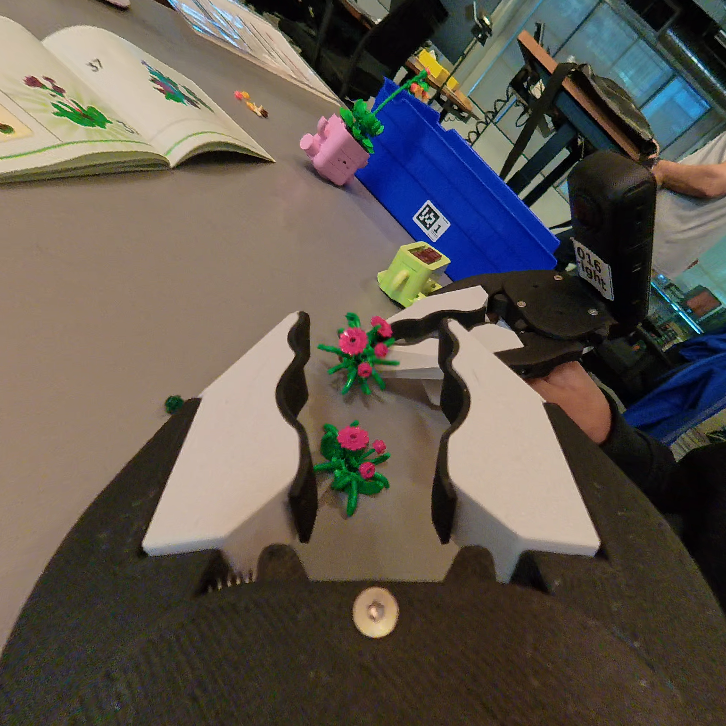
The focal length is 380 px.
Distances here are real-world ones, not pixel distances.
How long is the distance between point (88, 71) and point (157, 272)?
0.16 m

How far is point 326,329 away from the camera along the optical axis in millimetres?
254

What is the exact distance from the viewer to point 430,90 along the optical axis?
14.075 ft

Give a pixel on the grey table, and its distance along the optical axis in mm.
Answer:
[76, 292], 165 mm

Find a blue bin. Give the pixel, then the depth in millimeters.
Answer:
[443, 190], 425 millimeters

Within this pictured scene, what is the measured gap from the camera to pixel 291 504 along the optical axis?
7.0 cm

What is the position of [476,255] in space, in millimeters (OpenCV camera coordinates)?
(136, -127, 439)

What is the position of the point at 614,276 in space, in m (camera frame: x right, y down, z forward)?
(0.145, -0.050, 0.210)

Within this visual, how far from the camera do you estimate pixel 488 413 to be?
0.287 feet

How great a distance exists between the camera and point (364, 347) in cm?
22.0

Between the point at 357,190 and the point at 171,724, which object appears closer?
the point at 171,724

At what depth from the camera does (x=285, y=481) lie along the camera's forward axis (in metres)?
0.07

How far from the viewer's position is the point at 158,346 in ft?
0.57

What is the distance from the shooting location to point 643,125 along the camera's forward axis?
128.8 cm

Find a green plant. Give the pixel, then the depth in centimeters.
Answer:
(363,123), 36.8 centimeters

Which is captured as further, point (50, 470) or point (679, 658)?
point (50, 470)

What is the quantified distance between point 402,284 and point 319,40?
6.999 ft

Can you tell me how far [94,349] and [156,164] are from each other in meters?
0.15

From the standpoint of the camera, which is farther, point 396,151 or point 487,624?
point 396,151

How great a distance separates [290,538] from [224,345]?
0.14 metres
